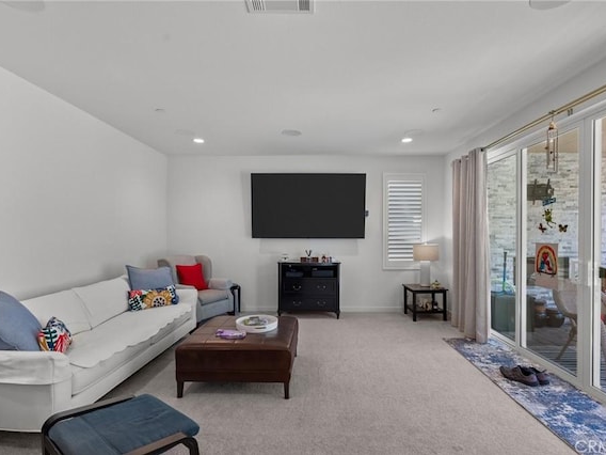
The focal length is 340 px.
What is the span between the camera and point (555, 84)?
2.92m

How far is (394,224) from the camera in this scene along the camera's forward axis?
576cm

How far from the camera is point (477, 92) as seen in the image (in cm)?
308

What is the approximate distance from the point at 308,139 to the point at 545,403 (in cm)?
381

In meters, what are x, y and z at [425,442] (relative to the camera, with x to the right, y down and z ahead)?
(0.79, 1.38, 2.20)

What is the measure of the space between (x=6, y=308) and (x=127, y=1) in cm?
214

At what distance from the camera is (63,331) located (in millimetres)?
2655

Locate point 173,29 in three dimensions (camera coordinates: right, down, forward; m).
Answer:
(-0.80, -1.23, 2.16)

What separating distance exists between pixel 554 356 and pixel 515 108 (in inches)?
97.6

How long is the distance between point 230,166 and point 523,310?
462 cm

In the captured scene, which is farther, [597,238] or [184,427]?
[597,238]

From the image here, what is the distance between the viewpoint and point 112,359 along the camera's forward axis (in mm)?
2700

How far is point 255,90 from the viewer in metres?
3.07

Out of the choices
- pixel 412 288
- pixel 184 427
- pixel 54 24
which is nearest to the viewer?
pixel 184 427

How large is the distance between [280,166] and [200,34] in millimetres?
3619

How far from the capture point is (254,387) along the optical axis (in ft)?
9.93

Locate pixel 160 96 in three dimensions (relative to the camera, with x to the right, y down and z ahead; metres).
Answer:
(-1.33, -1.22, 3.24)

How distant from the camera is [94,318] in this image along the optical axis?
10.7ft

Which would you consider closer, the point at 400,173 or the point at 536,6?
the point at 536,6

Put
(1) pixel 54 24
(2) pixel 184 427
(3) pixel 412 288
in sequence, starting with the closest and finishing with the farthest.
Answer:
(2) pixel 184 427
(1) pixel 54 24
(3) pixel 412 288

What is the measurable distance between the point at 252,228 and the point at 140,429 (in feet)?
13.4

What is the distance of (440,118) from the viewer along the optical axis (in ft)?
12.4

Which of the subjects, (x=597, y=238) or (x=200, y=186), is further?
(x=200, y=186)
